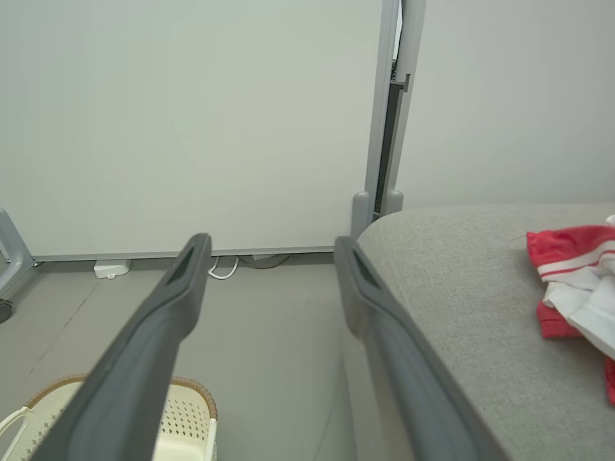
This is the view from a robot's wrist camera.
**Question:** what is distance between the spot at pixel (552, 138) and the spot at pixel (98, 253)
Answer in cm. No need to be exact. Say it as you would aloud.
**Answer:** one hundred eighteen centimetres

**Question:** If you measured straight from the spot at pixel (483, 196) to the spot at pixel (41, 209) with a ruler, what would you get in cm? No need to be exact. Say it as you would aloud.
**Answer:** one hundred thirteen centimetres

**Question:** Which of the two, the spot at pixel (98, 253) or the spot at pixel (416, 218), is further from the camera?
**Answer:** the spot at pixel (98, 253)

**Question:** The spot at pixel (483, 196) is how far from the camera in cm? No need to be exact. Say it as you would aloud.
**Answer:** eighty-one centimetres

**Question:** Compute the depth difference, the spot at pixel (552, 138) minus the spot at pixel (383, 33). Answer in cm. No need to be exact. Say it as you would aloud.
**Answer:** fourteen centimetres

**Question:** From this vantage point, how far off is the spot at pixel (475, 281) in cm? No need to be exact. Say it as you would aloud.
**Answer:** thirty-four centimetres

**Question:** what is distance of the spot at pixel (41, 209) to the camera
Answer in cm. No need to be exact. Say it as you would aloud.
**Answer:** seventy-four centimetres

